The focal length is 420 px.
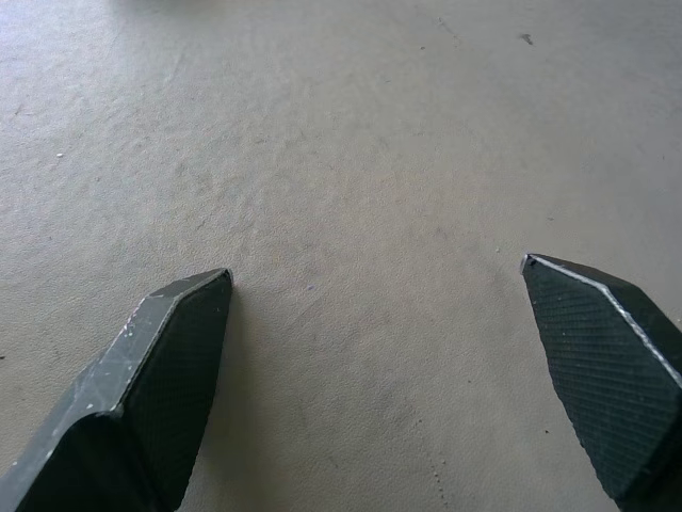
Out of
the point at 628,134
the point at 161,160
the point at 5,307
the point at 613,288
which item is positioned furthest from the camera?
the point at 628,134

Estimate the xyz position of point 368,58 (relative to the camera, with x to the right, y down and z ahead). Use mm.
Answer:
(11, -79, 166)

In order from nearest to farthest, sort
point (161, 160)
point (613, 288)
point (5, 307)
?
point (613, 288)
point (5, 307)
point (161, 160)

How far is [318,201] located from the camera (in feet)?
0.406

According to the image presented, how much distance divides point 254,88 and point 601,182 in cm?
12.6

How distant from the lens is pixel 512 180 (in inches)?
5.49

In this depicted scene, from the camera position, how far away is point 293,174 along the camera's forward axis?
12.8 cm

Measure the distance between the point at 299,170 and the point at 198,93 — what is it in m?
0.047

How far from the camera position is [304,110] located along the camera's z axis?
0.473 feet

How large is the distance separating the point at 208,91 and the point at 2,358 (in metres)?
0.099

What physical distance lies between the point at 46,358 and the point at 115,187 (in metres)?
0.050

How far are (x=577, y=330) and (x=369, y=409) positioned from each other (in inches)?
1.78

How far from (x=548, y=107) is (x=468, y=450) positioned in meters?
0.138

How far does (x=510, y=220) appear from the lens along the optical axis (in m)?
0.129

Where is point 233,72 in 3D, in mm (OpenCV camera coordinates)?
(-38, -67, 150)

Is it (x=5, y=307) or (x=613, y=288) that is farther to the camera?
(x=5, y=307)

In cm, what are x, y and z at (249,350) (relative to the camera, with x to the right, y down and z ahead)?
(-2.1, 2.1, 9.7)

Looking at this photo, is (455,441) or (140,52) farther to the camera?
(140,52)

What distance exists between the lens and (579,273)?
8.0 cm

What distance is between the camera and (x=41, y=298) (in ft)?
0.318

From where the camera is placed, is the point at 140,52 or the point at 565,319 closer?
the point at 565,319

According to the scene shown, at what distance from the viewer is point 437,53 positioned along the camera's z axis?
174mm

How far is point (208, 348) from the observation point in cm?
8.0
